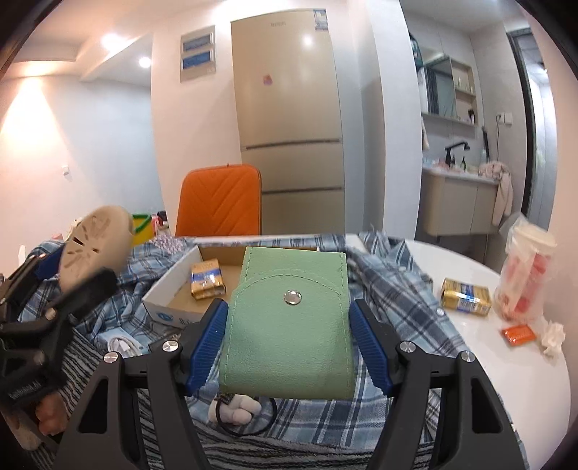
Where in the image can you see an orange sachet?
(518, 334)

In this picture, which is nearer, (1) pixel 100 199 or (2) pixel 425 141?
(2) pixel 425 141

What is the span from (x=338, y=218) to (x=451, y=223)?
832mm

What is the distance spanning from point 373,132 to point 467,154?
3.193 feet

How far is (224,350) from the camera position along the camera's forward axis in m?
0.104

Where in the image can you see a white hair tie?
(235, 412)

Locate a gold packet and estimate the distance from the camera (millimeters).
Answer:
(466, 293), 248 millimeters

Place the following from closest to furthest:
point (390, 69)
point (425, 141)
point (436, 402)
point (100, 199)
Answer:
point (436, 402), point (390, 69), point (425, 141), point (100, 199)

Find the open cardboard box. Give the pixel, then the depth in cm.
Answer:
[170,289], 33.4 cm

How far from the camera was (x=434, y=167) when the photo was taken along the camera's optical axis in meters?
1.179

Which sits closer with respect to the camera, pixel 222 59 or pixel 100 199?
pixel 222 59

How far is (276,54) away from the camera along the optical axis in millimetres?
828

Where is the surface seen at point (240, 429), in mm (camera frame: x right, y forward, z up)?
(-43, 142, -164)

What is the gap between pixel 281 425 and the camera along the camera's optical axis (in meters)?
0.152

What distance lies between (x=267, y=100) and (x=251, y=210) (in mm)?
725

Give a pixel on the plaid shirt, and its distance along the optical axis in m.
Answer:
[397,297], 0.261 m

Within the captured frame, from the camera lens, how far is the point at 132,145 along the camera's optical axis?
7.704 feet

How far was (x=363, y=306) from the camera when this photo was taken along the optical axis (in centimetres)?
10.7

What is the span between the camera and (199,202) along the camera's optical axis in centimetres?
67.8

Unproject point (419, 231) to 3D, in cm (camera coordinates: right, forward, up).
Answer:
(99.3, 148.2, 9.4)

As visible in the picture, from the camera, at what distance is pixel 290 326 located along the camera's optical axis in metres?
0.115

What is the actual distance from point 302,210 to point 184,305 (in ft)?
3.061

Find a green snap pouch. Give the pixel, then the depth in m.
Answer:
[289, 322], 0.116 m
